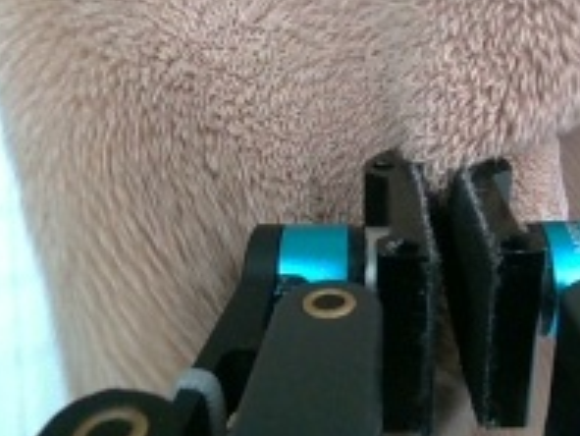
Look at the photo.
Question: From where this photo was taken, how far away is the spot at pixel 281,75?
Answer: It's about 13.6 centimeters away.

Question: I'd like to know the distance between the spot at pixel 316,287 and the spot at pixel 301,160.
Answer: The distance is about 6.0 centimeters.

Question: The spot at pixel 301,160 or the spot at pixel 460,257, which one's closer?
Answer: Pretty sure it's the spot at pixel 460,257.

Question: Depth estimate for the spot at pixel 316,287, please.
Answer: Maybe 7.4 centimeters.

Question: Please give distance of the spot at pixel 460,257 from the spot at pixel 334,89.
Answer: Roughly 5.3 centimeters.

Question: Which lies at the greater depth: the spot at pixel 131,234 or the spot at pixel 342,319?
Answer: The spot at pixel 131,234 is further away.

Question: Camera-to-spot at pixel 334,89 range?
Answer: Roughly 13.0 centimeters.

Question: how far away is the spot at pixel 342,319 from the spot at pixel 131,234
Answer: Close to 7.5 centimeters.

